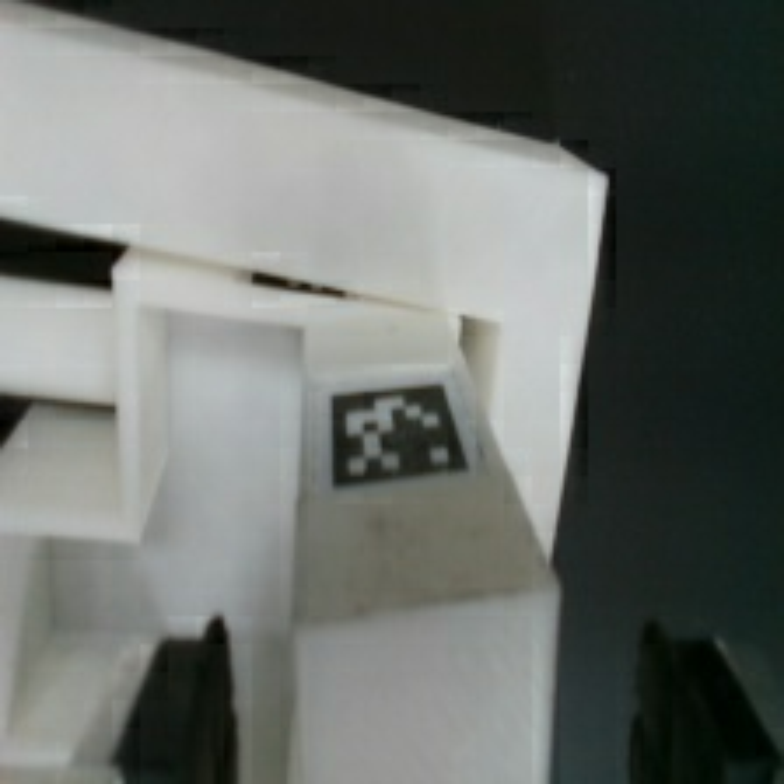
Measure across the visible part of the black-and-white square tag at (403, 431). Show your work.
Actual size ≈ 1.9 cm
Edges: (332, 441), (454, 425)
Size in the image = sqrt((454 - 332)^2 + (441 - 425)^2) = 123 px
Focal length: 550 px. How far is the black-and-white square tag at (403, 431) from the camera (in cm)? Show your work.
Distance from the camera = focal length * actual size / size in the image = 550 * 1.9 / 123 = 8.5 cm
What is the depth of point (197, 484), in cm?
14.8
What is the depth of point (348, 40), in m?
0.131
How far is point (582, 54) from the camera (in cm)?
13.9
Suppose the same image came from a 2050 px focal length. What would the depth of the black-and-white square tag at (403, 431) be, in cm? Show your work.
Distance from the camera = focal length * actual size / size in the image = 2050 * 1.9 / 123 = 31.7 cm
